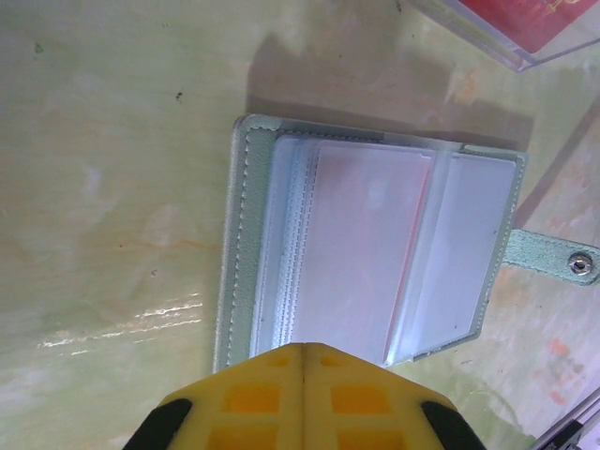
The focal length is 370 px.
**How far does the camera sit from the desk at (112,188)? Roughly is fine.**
About 9 centimeters

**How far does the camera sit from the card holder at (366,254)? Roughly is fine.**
About 13 centimeters

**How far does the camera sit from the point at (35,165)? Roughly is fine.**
About 8 centimeters

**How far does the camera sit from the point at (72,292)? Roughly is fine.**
About 9 centimeters

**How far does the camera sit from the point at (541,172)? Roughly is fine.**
About 21 centimeters

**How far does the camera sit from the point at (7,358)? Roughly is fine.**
About 9 centimeters

